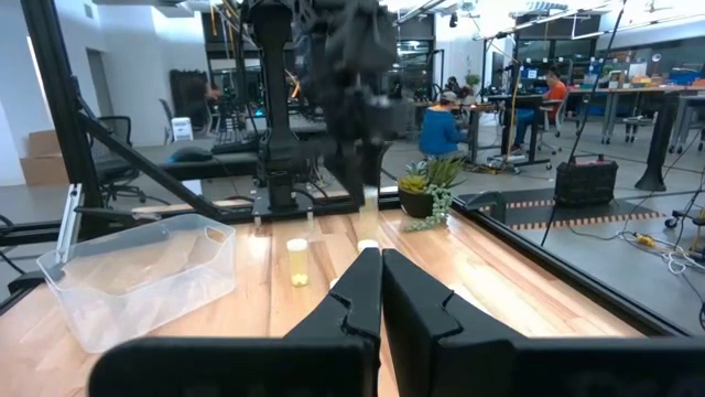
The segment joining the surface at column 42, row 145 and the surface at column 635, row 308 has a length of twenty feet.
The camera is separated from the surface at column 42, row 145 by fifteen feet.
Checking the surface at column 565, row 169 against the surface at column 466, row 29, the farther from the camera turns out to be the surface at column 466, row 29.
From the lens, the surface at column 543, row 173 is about sixteen feet away.
